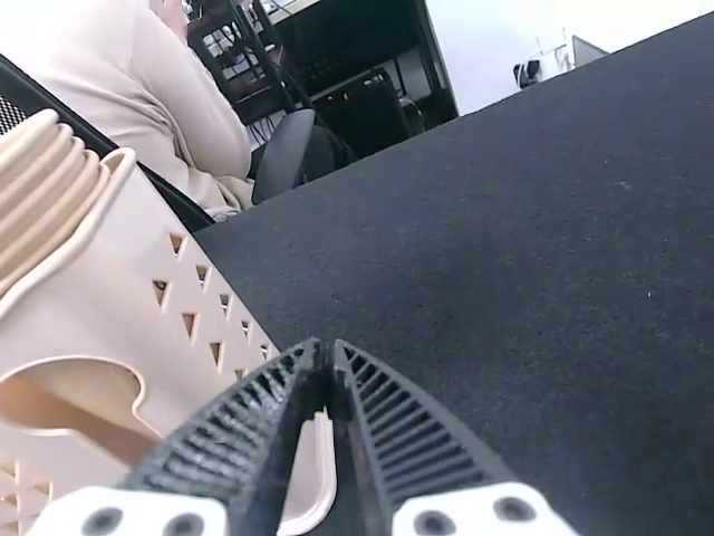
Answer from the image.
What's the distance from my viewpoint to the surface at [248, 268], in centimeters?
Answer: Approx. 37.9cm
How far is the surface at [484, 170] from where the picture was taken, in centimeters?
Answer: Approx. 33.2cm
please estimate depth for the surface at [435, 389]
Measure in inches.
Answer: Approx. 9.6in
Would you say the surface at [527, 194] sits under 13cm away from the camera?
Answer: No
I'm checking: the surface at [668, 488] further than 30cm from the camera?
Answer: No
